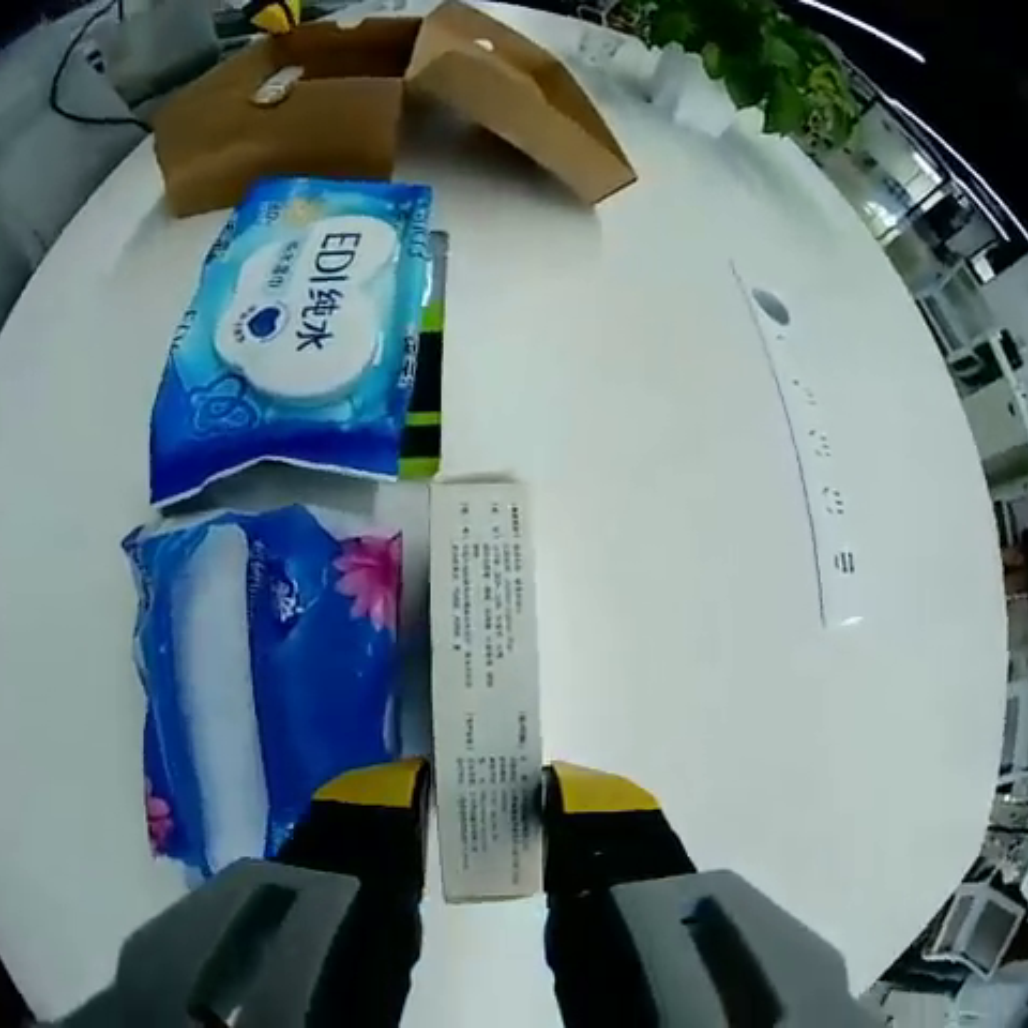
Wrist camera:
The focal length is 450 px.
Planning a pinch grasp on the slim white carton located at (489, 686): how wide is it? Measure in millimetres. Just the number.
27
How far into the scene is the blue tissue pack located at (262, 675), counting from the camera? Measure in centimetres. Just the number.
11
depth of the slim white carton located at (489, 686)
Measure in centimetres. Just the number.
11
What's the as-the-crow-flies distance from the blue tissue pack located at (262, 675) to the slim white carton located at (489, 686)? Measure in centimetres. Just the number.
6
